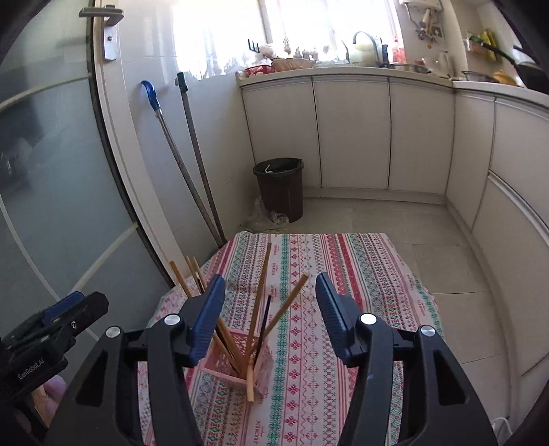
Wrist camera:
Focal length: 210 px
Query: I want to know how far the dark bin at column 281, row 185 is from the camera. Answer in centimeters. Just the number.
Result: 98.5
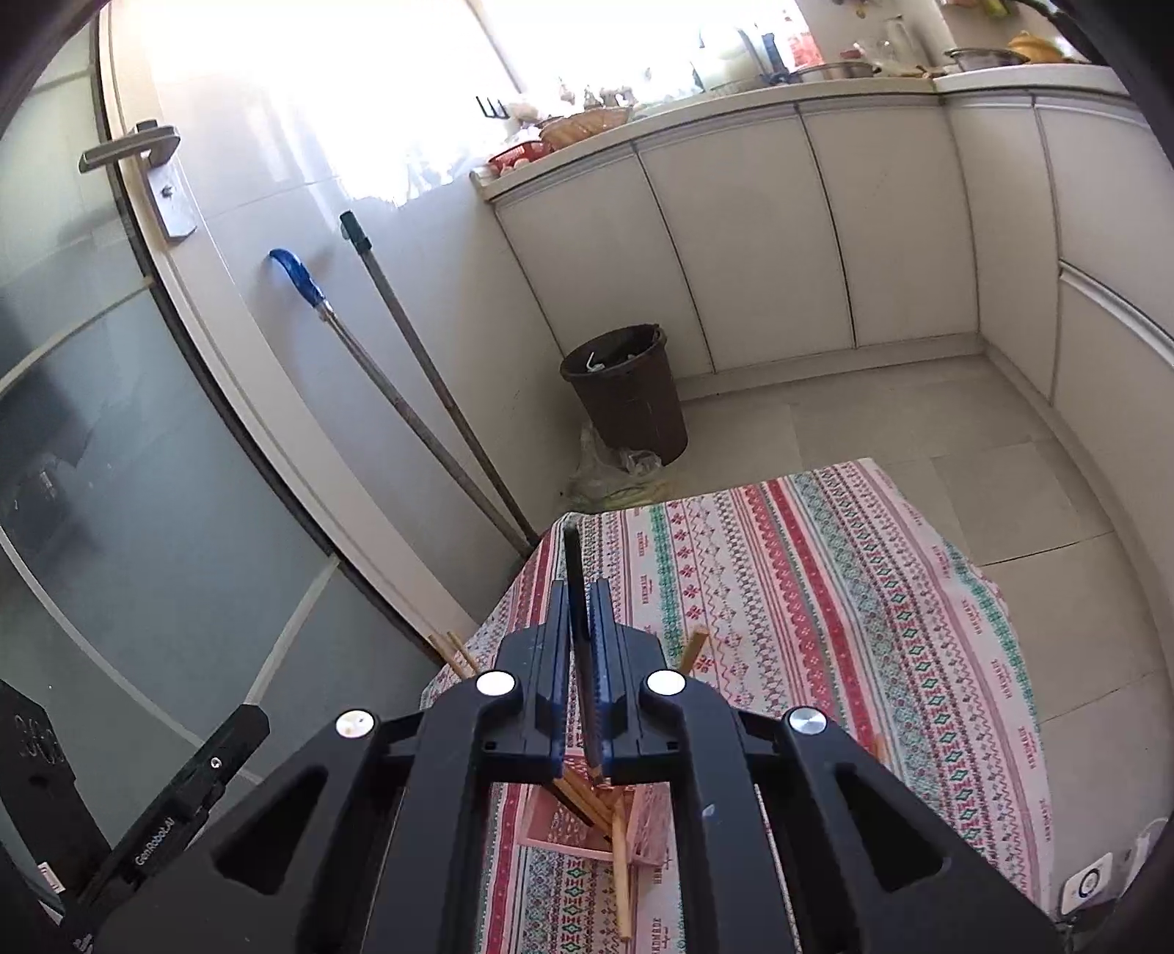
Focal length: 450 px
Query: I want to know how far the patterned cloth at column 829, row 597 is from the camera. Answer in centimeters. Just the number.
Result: 36.9
